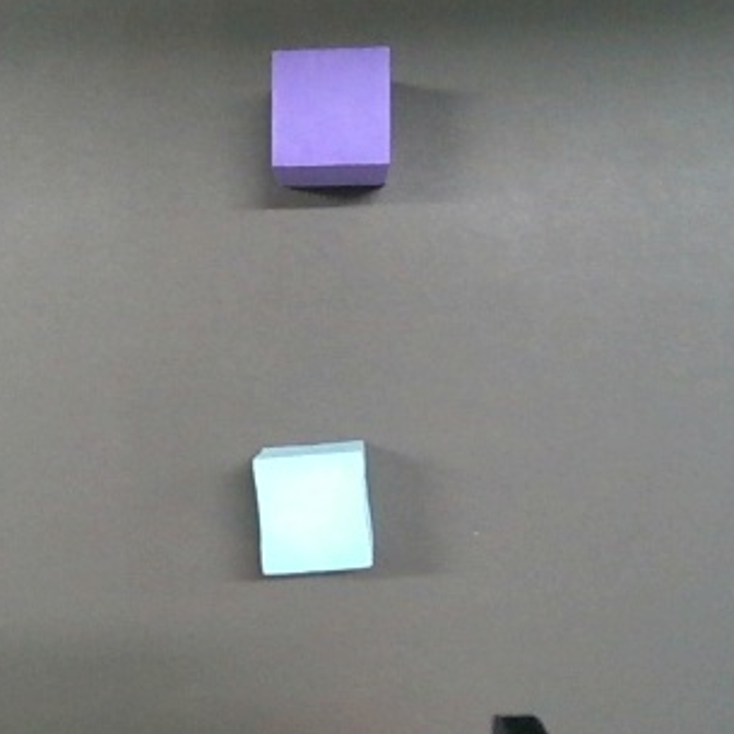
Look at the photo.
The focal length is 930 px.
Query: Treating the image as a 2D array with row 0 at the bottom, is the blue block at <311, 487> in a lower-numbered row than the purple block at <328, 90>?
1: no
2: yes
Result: 2: yes
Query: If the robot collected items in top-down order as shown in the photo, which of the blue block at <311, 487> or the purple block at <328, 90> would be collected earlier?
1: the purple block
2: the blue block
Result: 1: the purple block
